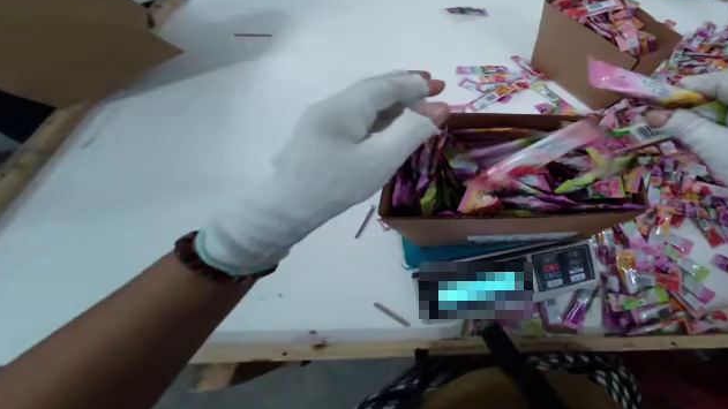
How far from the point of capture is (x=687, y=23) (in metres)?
0.675

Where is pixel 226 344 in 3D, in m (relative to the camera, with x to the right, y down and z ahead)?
(-0.164, 0.247, 0.717)

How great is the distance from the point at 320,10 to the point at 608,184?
0.895 meters

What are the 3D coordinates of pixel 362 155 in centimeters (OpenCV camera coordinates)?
(-0.2, -3.5, 22.4)

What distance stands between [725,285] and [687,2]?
1.029m

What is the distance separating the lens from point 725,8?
642 mm

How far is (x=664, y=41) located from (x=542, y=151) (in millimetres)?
552

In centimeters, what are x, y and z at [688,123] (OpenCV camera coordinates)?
(18.6, -5.8, 16.5)

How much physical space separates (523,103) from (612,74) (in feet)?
1.945

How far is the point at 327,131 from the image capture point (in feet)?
0.756

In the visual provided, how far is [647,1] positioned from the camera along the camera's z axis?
739 millimetres

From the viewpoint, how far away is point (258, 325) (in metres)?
0.713

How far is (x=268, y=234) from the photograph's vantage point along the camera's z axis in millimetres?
240

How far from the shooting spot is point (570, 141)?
237 mm

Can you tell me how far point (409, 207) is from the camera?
377mm

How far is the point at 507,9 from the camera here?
0.778m
